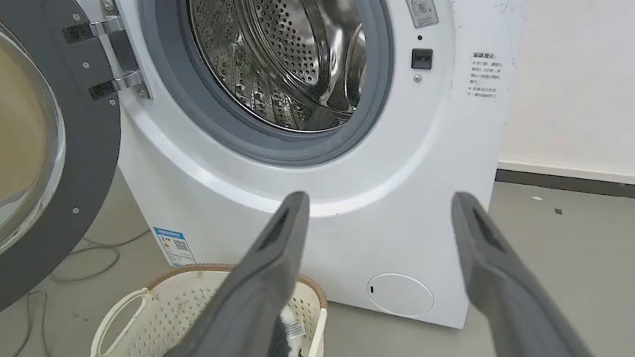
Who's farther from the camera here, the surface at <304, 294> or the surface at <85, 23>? the surface at <304, 294>
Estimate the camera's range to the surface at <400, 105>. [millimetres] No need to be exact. about 426 millimetres
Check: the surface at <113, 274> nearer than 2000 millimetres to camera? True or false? true
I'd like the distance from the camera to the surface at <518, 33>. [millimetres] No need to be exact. about 317 millimetres
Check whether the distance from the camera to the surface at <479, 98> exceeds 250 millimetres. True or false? true
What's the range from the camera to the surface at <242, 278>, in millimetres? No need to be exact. about 82 millimetres
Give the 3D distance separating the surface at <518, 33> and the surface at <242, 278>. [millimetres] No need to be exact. about 352 millimetres
